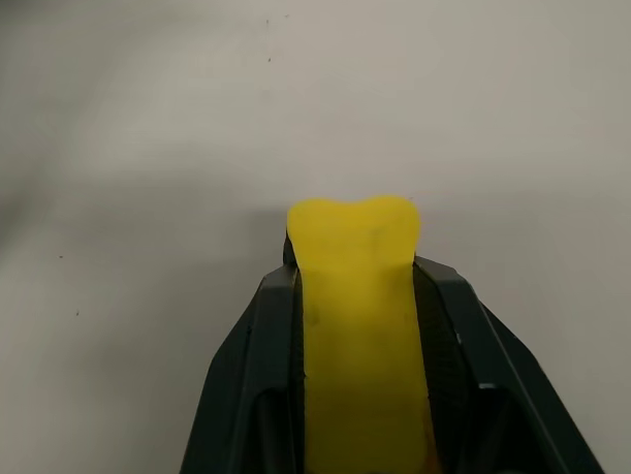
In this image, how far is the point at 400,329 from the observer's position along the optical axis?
85 mm

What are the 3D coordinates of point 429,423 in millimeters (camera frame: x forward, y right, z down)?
(75, 21, 35)

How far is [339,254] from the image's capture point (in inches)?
3.77

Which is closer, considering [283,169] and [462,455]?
[462,455]

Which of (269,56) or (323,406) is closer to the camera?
(323,406)

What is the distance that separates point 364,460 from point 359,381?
0.54 inches

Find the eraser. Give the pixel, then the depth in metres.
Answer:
[357, 332], 0.086 metres

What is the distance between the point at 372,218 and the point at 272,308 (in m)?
0.040

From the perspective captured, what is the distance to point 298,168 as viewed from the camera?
134 mm

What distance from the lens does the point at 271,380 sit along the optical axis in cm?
6.0

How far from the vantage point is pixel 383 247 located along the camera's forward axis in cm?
9.6

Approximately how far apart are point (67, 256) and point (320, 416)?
84mm

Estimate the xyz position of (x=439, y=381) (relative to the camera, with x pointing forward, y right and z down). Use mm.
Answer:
(71, 22, 25)

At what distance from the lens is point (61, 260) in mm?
112

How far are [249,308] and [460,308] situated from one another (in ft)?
0.123

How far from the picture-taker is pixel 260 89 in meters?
0.150

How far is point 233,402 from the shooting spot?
0.060 meters

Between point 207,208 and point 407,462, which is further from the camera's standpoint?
point 207,208
